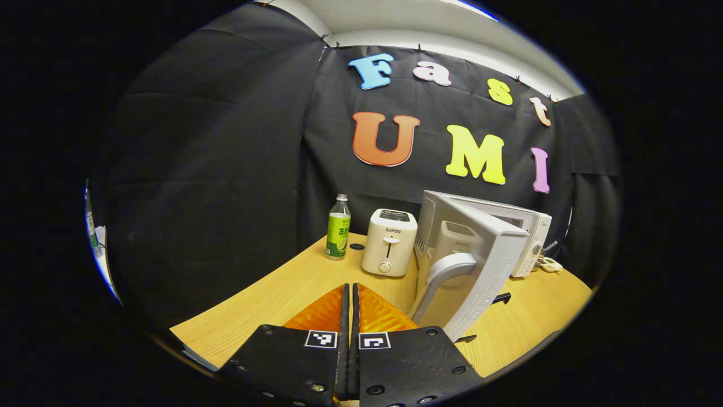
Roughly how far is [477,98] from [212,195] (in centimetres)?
133.8

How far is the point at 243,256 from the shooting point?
0.587m

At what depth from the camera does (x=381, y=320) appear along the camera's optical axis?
0.088m

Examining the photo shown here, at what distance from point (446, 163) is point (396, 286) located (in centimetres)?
64.2

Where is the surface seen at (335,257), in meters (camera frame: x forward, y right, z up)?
(0.458, -0.064, -0.156)

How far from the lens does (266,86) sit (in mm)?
520

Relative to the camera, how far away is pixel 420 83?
2.345ft

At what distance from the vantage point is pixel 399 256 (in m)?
0.394

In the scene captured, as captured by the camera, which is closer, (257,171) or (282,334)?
(282,334)

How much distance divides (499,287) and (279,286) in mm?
362

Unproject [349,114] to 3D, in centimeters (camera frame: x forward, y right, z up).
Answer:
(76.8, -5.1, 49.9)

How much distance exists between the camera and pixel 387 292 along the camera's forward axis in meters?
0.341

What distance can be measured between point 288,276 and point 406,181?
0.618 meters

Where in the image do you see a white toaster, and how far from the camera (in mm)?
(388,250), 391 mm

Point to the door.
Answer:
[480,265]

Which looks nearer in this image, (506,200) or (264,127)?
(264,127)

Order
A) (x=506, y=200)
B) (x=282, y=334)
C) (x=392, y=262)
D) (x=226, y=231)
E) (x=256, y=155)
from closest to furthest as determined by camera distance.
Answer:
(x=282, y=334) < (x=392, y=262) < (x=226, y=231) < (x=256, y=155) < (x=506, y=200)

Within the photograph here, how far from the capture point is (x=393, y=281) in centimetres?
39.1

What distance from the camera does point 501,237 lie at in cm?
8.5

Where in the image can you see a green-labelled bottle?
(338, 235)
